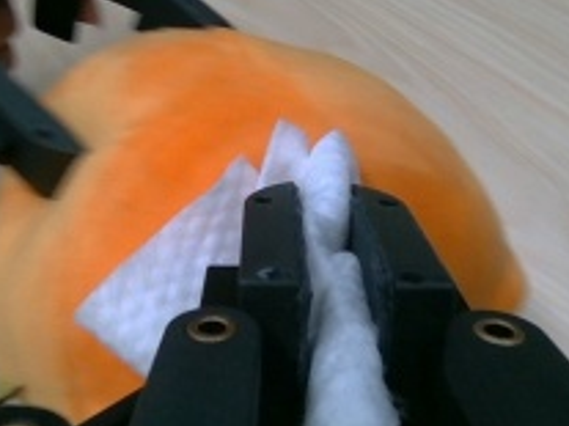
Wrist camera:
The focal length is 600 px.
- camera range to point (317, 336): 8.4 cm
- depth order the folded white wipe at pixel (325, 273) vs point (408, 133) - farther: Point (408, 133)
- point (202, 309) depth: 7.3 cm
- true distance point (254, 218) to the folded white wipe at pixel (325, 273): 1.4 cm
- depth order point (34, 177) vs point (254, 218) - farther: Point (34, 177)
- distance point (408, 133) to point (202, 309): 8.5 cm
